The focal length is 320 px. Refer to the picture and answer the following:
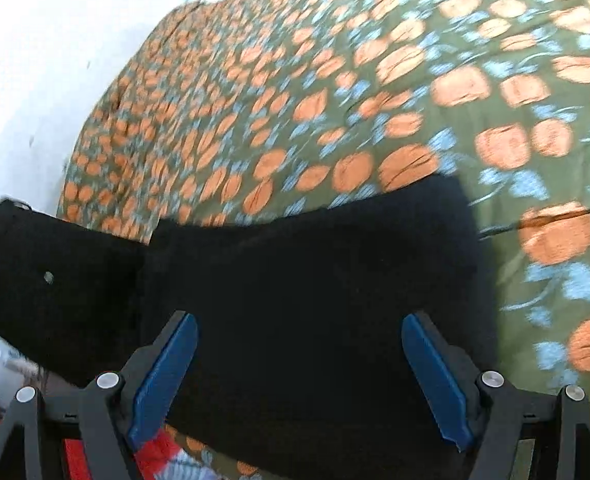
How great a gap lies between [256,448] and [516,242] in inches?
7.87

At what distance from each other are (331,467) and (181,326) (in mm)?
113

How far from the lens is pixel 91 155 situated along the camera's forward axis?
30.02 inches

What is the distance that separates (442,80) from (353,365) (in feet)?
0.763

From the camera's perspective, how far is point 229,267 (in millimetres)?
274

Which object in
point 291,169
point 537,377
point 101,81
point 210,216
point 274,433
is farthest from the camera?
point 101,81

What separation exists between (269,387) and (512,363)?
5.77 inches

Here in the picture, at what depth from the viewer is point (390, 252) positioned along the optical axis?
0.580ft

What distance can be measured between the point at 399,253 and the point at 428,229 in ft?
0.070

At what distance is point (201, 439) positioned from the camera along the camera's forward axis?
8.37 inches

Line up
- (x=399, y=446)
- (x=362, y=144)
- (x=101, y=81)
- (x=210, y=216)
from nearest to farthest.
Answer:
1. (x=399, y=446)
2. (x=362, y=144)
3. (x=210, y=216)
4. (x=101, y=81)

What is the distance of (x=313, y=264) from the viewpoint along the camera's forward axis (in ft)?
0.692

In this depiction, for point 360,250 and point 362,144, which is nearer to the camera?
point 360,250

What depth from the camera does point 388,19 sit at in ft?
1.040

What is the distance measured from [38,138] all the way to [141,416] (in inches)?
50.61

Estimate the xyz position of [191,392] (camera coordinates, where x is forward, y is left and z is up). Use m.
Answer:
(0.242, 0.090, -0.133)

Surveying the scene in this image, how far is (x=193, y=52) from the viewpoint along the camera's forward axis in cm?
100.0

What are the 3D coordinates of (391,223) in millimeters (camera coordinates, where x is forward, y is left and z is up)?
(181, -57, 9)

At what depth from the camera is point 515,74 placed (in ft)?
0.575

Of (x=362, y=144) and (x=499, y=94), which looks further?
(x=362, y=144)

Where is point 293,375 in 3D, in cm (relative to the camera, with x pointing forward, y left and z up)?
(18.5, 0.1, -8.4)

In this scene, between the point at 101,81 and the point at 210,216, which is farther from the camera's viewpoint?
the point at 101,81

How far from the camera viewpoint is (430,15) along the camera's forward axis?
26.8 centimetres
